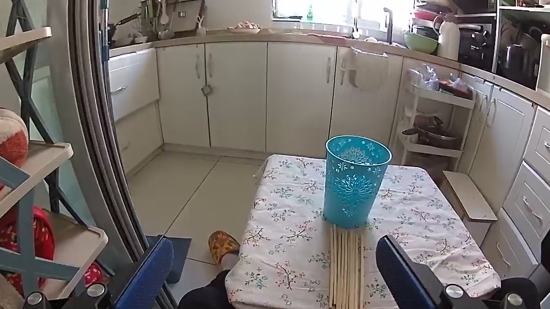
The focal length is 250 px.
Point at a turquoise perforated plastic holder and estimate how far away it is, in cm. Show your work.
Pixel: (346, 198)
Edge pixels: (325, 181), (381, 183)
Span in the image = √((381 − 325)² + (183 − 181)²) = 56 px
True span ≈ 10.7 cm
Distance from the camera = focal length × true span / span in the image = 250 × 10.7 / 56 = 47.8 cm
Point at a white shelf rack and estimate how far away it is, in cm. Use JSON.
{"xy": [62, 150], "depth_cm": 24.7}
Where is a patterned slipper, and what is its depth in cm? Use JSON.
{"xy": [221, 243], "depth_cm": 93.4}
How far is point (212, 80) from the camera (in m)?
1.38
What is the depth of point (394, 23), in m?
1.51
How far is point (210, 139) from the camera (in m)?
1.58
